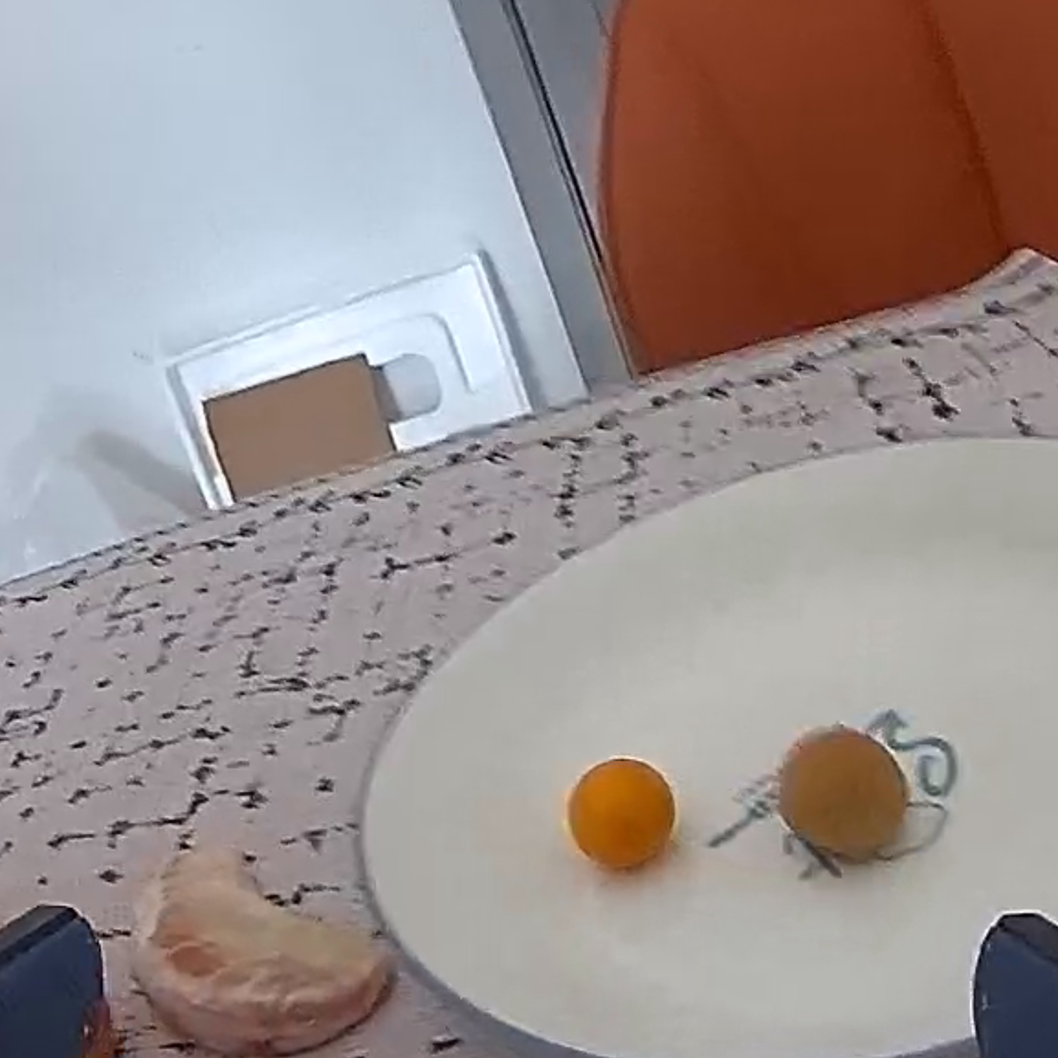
Q: Tell me if the small orange fruit at <618, 809> would slide into a 4 cm opening without touching the sides. Reply YES or NO.
A: YES
Q: How far does the camera sit from the small orange fruit at <618, 809>?
A: about 28.3 cm
